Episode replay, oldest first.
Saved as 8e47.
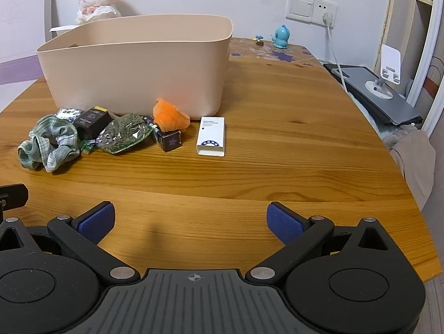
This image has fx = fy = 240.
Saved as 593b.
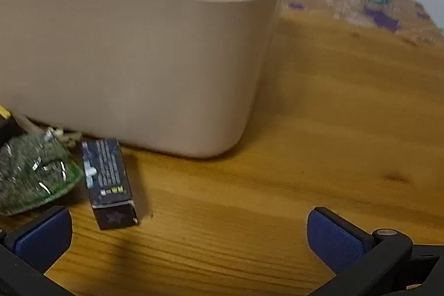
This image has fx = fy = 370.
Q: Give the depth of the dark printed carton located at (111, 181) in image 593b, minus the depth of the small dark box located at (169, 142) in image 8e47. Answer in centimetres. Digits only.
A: -8.4
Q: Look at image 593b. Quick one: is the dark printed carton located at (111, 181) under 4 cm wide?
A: Yes
